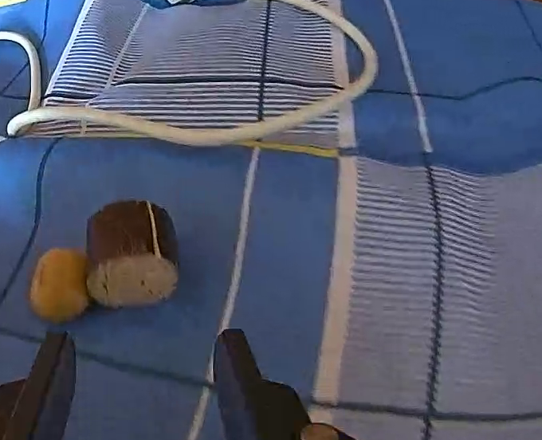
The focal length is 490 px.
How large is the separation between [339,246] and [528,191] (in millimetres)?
90

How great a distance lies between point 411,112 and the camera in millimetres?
229

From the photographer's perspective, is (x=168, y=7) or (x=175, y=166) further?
(x=168, y=7)

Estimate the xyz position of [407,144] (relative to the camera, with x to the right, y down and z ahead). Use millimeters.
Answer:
(63, -33, 215)

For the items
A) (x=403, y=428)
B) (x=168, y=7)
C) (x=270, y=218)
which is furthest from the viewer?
(x=168, y=7)

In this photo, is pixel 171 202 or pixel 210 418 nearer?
pixel 210 418

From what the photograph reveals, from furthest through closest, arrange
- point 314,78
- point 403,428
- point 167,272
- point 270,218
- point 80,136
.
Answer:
1. point 314,78
2. point 80,136
3. point 270,218
4. point 167,272
5. point 403,428

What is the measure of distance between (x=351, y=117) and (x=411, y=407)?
133 mm

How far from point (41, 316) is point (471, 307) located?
164 mm

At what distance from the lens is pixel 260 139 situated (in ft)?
0.696

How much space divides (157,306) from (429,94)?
166 mm

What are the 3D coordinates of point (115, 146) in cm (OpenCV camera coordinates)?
(-6.8, -3.3, 20.8)

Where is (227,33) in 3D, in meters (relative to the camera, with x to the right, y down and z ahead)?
(-0.021, -0.106, 0.266)

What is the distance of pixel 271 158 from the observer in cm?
20.4

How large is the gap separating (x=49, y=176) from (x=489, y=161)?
19.9 cm

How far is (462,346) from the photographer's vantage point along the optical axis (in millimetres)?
159

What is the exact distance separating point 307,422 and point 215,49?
0.718 feet

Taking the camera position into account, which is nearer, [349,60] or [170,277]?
[170,277]

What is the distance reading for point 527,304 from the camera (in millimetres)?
164

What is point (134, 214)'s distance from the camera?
167 millimetres

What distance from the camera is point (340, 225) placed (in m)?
0.187

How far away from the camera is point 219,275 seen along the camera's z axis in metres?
0.183

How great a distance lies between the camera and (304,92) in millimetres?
236
